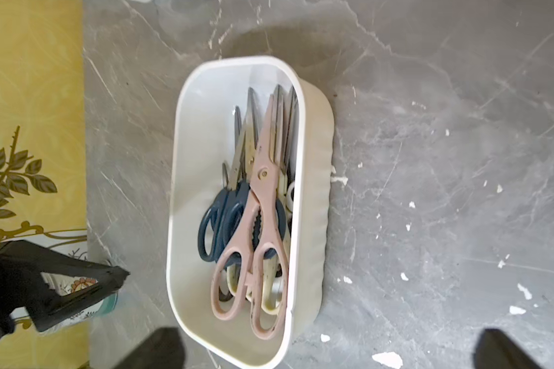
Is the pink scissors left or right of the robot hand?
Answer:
I'd say left.
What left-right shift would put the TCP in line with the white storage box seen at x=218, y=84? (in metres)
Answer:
0.109 meters left.
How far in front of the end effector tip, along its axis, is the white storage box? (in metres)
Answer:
Approximately 0.271 meters.
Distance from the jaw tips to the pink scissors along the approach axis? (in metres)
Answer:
Looks like 0.201 meters.
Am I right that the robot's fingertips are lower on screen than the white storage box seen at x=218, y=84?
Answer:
Yes.
